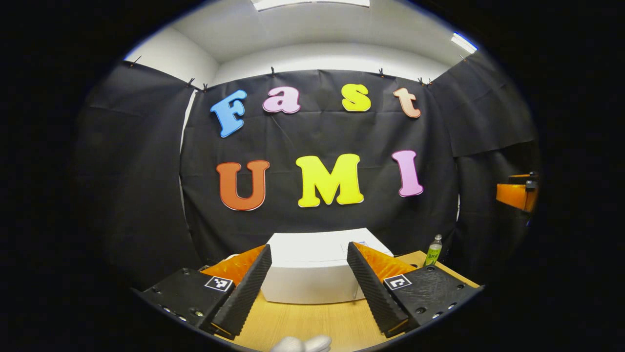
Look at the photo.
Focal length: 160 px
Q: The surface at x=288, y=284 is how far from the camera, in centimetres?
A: 32.9 centimeters.
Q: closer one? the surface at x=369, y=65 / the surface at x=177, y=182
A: The surface at x=177, y=182, by the look of it.
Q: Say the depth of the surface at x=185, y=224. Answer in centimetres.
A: Roughly 64.5 centimeters from the viewpoint.
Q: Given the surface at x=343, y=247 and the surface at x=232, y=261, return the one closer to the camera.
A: The surface at x=232, y=261 is closer to the camera.
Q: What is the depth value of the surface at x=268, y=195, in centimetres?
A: The depth is 76.5 centimeters.
